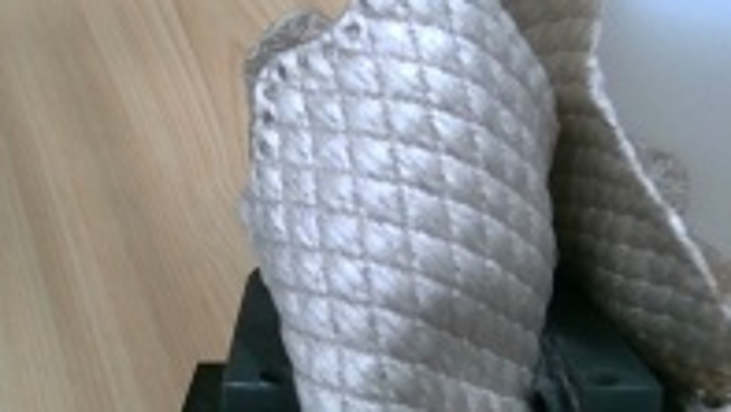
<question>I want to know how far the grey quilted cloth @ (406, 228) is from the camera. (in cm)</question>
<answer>It's roughly 7.2 centimeters from the lens.</answer>
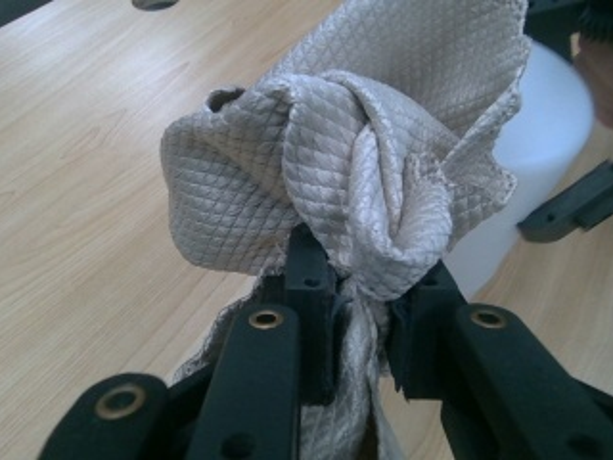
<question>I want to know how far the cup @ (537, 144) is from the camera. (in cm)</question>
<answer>It's roughly 13.8 centimeters from the lens.</answer>
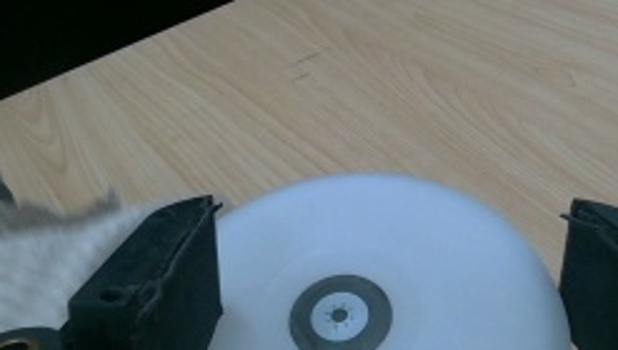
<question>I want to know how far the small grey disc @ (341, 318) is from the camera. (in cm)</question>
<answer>It's roughly 8.7 centimeters from the lens.</answer>
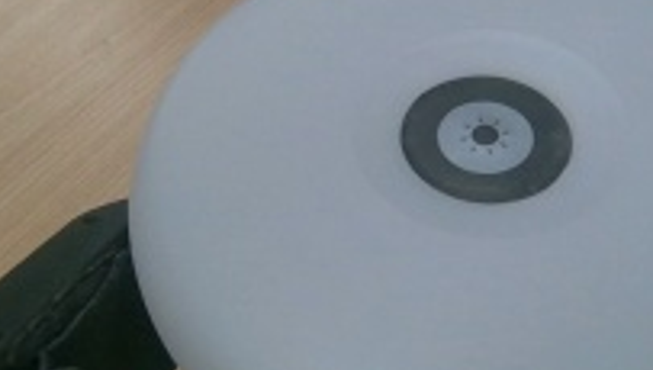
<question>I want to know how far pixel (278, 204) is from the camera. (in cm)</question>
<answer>It's roughly 6.6 centimeters from the lens.</answer>
